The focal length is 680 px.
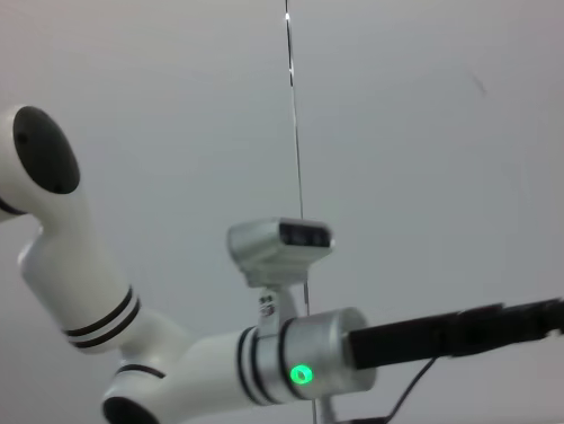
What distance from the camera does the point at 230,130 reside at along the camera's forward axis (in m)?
0.83

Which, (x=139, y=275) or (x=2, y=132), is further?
(x=139, y=275)

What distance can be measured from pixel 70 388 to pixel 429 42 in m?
0.60

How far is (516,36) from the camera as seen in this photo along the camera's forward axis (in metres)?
0.85

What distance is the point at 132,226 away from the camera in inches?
32.40

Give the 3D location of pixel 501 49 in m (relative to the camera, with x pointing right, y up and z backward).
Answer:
(0.271, 0.201, -0.846)

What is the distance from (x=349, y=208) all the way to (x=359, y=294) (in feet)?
0.35

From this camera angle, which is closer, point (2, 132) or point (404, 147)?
point (2, 132)

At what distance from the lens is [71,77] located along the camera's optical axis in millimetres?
821

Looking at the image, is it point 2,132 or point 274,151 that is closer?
point 2,132

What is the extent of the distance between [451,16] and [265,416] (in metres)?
0.54

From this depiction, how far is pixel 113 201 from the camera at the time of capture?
2.697ft

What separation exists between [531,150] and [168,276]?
0.47 meters

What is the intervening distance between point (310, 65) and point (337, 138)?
9.4cm

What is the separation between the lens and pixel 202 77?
828 millimetres

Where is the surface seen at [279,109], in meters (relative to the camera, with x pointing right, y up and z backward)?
(-0.003, 0.124, -0.833)

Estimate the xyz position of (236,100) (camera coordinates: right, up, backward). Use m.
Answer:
(-0.055, 0.135, -0.830)

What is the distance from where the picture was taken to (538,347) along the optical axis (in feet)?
2.78

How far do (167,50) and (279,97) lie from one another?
14.6cm

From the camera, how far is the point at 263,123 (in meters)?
0.83

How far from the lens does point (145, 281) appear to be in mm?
823
